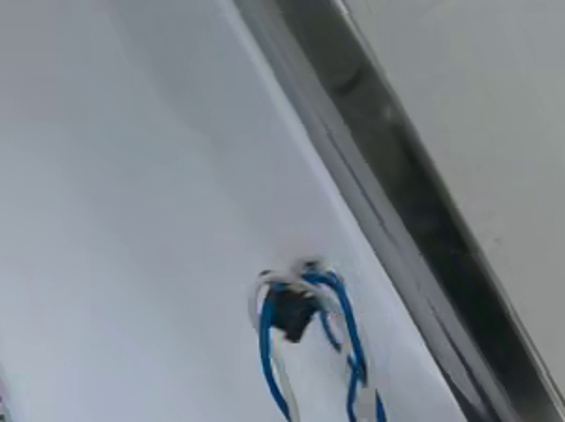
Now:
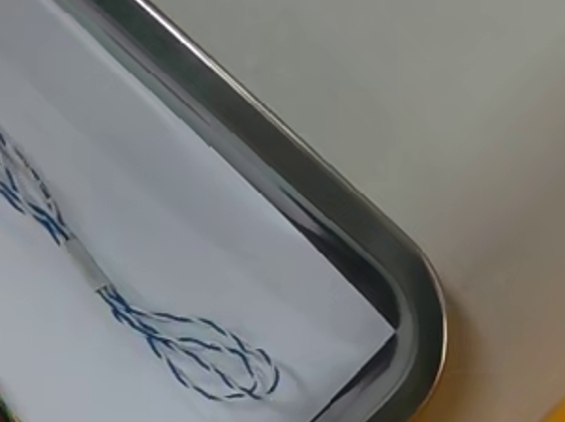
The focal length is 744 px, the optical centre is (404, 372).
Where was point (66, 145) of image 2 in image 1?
[226, 247]
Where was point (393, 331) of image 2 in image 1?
out of view
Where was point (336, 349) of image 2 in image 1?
out of view
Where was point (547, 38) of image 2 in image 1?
out of view
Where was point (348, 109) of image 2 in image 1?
out of view
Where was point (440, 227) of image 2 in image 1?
out of view
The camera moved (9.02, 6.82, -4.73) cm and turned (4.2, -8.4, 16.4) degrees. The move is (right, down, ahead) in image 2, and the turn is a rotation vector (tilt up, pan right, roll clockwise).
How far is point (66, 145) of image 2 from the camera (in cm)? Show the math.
In image 1: (226, 247)
Lens distortion: small
Without the rotation = (226, 247) rotated by (-4.2, 8.4, -16.4) degrees = (318, 342)
Disparity in x = 318 - 66 = 252 px
Pixels from centre = 318 - 404 = -86 px
Depth = (focal length × move right - pixels from centre × move ahead) / disparity = (744 × 9.02 - (-86) × (-4.73)) / 252 = (6710.88 - 406.78) / 252 = 6304.1 / 252 = 25.0 cm
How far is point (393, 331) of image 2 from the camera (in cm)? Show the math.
In image 1: out of view, so can't triangulate
Depth by eye ≈ 24.4 cm
